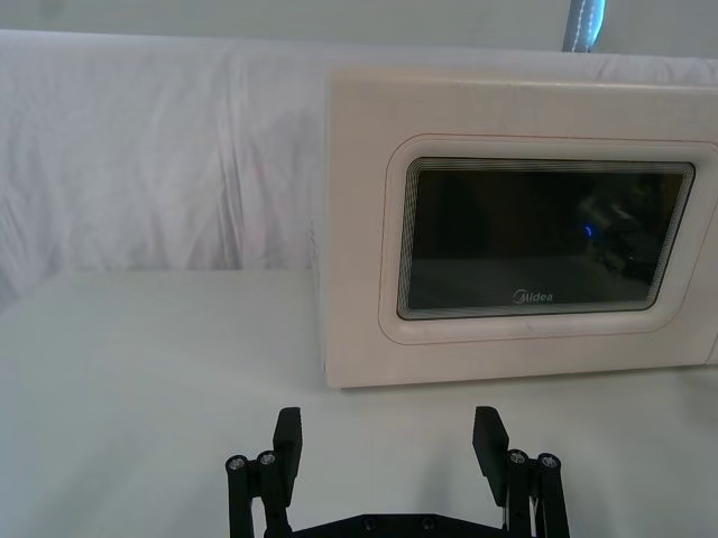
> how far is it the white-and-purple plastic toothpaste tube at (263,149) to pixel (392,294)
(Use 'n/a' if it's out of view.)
n/a
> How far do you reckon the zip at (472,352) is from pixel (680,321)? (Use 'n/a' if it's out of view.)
n/a
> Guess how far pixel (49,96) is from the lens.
Pixel (49,96) sits about 58.0 centimeters away.
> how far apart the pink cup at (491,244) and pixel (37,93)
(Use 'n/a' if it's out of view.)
n/a
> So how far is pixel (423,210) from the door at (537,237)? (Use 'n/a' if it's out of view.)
The distance is about 9.8 centimeters.
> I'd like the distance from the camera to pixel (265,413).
Pixel (265,413) sits about 36.0 centimeters away.
